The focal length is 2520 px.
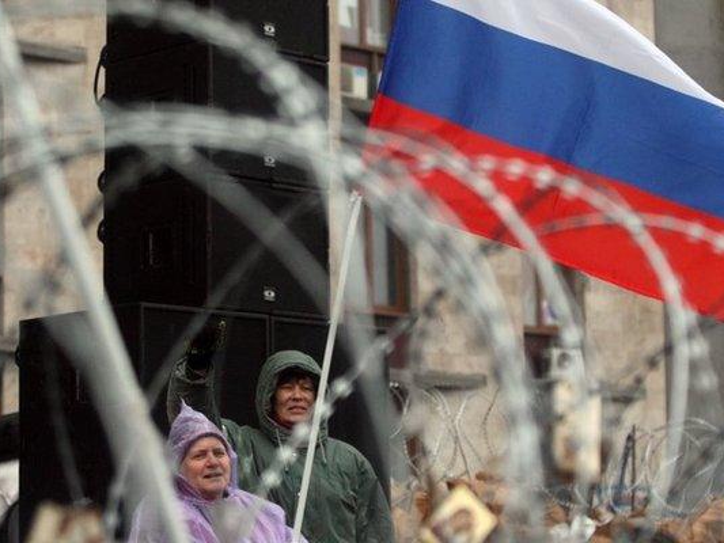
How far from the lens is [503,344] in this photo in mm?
8257

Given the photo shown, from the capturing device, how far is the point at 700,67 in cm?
3113

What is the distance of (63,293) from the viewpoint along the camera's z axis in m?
24.2

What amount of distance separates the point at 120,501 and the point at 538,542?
1.71 meters

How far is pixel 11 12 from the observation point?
722 centimetres

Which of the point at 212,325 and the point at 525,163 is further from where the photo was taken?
the point at 525,163

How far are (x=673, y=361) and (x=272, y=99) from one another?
2072 cm

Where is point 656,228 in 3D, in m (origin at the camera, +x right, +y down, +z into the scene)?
(1.41, -0.20, 12.02)

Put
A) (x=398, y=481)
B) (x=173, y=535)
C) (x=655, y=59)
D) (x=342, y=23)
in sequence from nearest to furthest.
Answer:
(x=173, y=535) → (x=655, y=59) → (x=398, y=481) → (x=342, y=23)

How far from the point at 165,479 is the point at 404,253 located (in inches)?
902

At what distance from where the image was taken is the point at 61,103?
72.7 ft

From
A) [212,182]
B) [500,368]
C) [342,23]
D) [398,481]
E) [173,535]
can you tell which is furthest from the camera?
[342,23]

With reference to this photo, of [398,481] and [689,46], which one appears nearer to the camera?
[398,481]

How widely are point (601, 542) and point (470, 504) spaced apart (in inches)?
50.0

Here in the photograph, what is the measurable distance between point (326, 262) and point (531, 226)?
1.63 m

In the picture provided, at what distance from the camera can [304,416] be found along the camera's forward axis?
954cm

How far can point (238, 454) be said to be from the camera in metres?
9.74

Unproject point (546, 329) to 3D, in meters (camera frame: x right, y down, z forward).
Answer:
(2.18, 0.68, 29.70)

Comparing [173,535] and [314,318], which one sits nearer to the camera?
[173,535]

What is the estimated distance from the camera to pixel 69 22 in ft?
81.4

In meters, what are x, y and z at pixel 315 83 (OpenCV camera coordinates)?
(-0.20, -0.80, 10.67)

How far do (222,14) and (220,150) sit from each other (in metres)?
0.56

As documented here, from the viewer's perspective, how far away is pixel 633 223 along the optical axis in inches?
464
